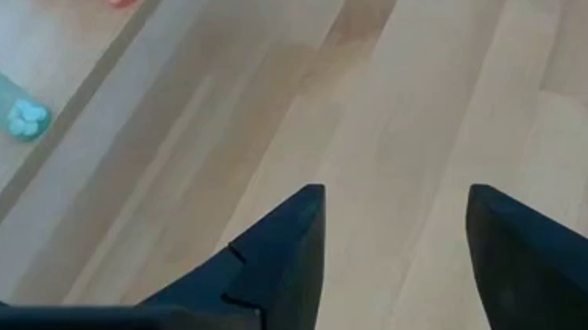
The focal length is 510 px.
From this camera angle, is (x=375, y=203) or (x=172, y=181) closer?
(x=375, y=203)

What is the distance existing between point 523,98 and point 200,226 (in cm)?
26.8

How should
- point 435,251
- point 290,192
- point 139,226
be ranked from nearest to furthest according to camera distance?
point 435,251 < point 290,192 < point 139,226

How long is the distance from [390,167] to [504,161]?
3.29 inches

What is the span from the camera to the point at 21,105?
0.281m

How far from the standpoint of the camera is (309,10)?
0.469 meters

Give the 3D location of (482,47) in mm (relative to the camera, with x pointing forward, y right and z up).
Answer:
(399, 157, 98)

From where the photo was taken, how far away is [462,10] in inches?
16.58

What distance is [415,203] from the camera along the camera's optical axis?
361 mm

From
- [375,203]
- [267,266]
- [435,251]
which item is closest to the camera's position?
[267,266]

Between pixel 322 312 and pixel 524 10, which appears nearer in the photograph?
pixel 322 312

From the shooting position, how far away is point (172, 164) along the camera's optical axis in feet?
1.431

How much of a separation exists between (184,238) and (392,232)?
0.160m

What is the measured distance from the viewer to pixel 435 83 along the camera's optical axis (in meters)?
0.397

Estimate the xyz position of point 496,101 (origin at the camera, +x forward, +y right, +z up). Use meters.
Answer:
(0.375, 0.158, 0.049)

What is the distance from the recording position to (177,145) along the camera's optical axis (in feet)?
1.457

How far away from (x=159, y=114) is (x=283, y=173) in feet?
0.450

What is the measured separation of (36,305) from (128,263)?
0.252 feet

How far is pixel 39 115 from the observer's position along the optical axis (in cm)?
28.4

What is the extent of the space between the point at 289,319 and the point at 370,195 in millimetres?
301

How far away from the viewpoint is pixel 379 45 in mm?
429

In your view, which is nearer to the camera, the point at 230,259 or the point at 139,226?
the point at 230,259

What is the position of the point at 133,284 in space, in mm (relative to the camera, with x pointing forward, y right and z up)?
(399, -118, -88)
